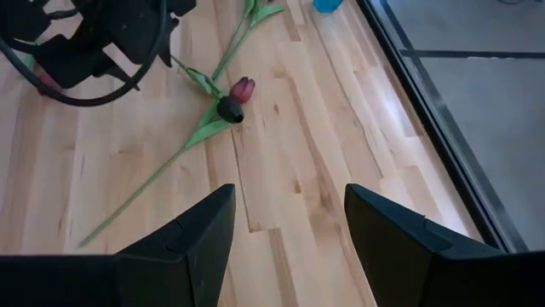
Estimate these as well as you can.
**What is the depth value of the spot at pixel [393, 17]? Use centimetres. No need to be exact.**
218 centimetres

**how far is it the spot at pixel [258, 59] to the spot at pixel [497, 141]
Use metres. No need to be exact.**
1.90 metres

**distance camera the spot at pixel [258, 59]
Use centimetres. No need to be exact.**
53 centimetres

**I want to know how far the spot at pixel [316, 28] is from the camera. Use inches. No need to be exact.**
24 inches

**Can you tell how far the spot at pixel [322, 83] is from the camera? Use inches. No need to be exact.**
21 inches

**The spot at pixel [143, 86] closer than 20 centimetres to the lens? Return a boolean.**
False

